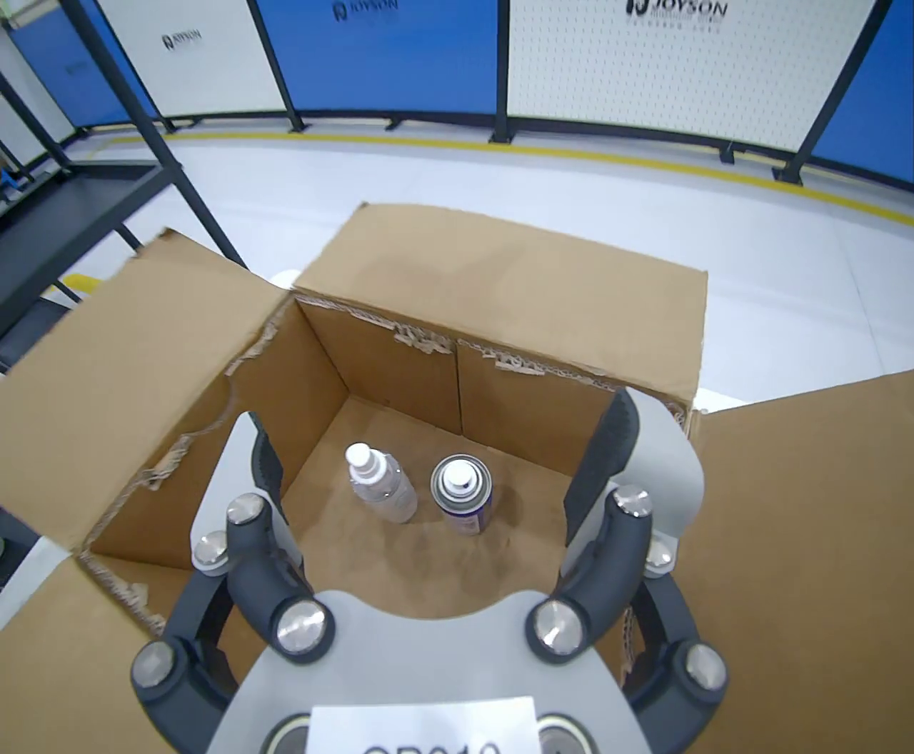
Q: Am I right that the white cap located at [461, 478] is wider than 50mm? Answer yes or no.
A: No.
